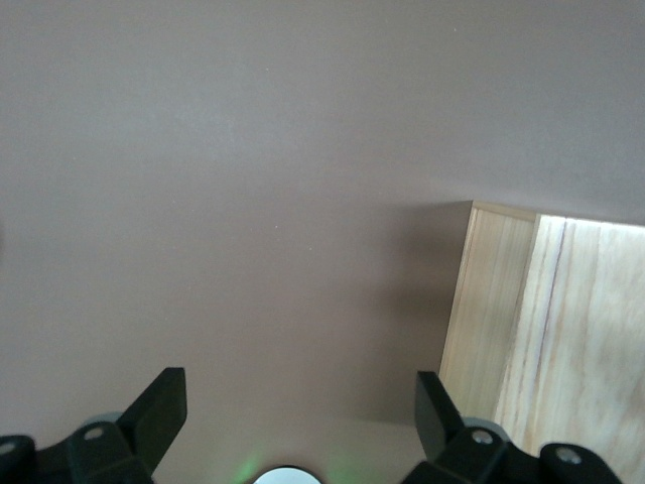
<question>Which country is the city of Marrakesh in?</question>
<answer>Marrakesh is in Morocco.</answer>
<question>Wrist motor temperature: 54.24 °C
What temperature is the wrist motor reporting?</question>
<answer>54.24 °C.</answer>
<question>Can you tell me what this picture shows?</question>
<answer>Two black gripper fingers reach in from the bottom edge over a plain greyish surface, with a pale wooden box-like object at the right and part of a white round object at the bottom.</answer>
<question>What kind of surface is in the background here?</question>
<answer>It is a plain, smooth, greyish surface with a slight sheen.</answer>
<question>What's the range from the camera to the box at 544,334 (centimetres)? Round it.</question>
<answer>44 cm</answer>
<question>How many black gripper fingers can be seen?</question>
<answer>Two.</answer>
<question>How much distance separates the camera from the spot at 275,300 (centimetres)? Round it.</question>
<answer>67 cm</answer>
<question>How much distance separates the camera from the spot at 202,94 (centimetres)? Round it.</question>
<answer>61 cm</answer>
